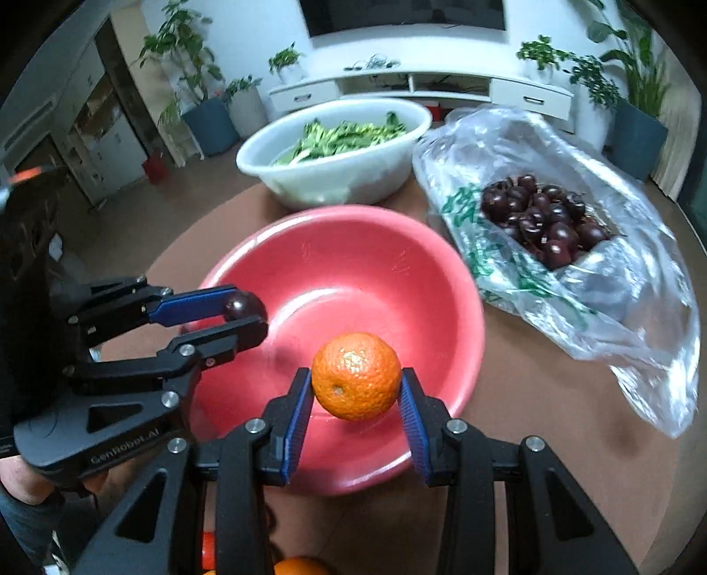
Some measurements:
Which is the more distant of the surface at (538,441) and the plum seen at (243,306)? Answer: the plum seen at (243,306)
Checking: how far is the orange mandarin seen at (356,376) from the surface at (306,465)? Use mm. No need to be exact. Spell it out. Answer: sixty millimetres
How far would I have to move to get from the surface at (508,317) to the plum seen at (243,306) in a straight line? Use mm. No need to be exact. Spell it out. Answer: one hundred eighty-eight millimetres
